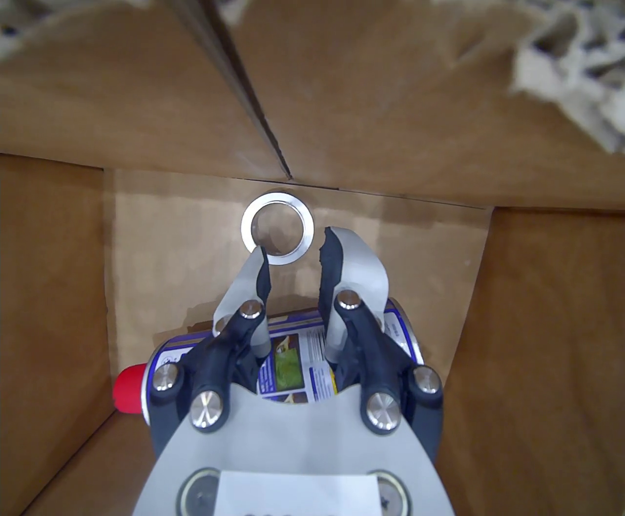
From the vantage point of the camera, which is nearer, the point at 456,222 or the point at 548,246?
the point at 548,246

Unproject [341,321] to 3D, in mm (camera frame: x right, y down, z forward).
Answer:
(12, 25, 78)

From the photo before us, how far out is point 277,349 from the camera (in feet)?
0.422

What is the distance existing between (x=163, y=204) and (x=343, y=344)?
0.532 ft

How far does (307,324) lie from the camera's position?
0.454ft

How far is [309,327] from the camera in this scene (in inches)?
5.35

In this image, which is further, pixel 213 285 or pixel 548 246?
pixel 213 285

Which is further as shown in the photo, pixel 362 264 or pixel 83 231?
pixel 83 231

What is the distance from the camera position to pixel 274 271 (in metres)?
0.174

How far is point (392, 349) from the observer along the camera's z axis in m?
0.072

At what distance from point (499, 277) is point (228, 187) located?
0.202 metres

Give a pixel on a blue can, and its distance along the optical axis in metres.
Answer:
[293,356], 0.125 metres

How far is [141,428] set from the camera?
192mm

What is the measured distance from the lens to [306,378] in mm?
118

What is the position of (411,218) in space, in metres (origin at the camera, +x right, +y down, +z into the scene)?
(0.077, -0.021, 0.166)

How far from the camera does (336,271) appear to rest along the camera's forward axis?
97 mm

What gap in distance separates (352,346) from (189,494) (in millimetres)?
52

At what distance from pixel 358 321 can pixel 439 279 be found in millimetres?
131
